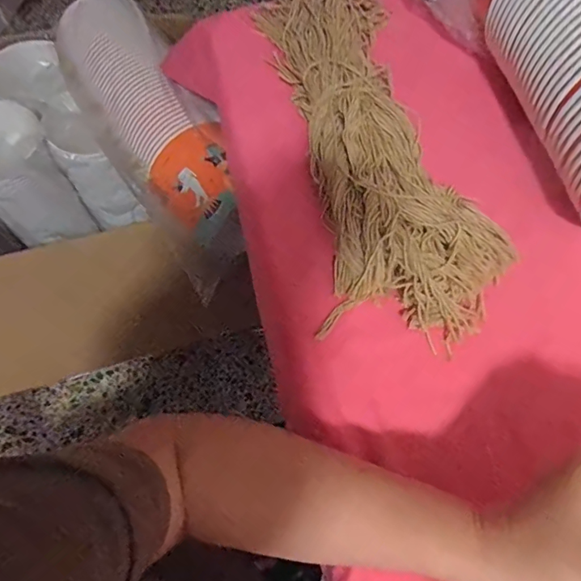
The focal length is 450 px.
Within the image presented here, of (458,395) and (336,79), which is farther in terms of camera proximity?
(336,79)

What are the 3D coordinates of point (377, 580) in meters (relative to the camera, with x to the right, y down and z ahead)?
(0.056, 0.186, 0.290)

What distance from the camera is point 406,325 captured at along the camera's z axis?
356 millimetres

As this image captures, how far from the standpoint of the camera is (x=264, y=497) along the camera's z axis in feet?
0.928

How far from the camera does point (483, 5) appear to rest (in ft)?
1.454

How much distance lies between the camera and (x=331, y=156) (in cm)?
39.1

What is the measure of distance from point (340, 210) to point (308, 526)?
234 mm

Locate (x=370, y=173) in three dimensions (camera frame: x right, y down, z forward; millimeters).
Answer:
(68, -99, 381)

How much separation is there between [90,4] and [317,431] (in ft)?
2.404

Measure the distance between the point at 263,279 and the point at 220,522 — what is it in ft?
0.668

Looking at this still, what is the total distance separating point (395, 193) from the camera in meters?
0.368

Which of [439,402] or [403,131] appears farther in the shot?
[403,131]

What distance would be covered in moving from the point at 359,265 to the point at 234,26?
314 mm

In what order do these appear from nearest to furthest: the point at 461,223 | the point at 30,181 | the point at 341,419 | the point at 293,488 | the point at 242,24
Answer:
the point at 293,488
the point at 341,419
the point at 461,223
the point at 242,24
the point at 30,181

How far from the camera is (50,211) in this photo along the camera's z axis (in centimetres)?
90.4

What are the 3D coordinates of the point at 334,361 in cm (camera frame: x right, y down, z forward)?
(3.3, 5.4, 34.1)

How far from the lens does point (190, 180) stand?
1.959 feet

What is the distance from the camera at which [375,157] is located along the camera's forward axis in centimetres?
38.8

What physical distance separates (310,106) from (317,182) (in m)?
0.080

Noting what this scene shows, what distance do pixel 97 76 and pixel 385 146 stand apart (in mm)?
595

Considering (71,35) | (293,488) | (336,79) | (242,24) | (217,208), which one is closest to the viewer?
(293,488)

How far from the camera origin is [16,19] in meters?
1.739

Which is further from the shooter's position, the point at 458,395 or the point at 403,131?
the point at 403,131
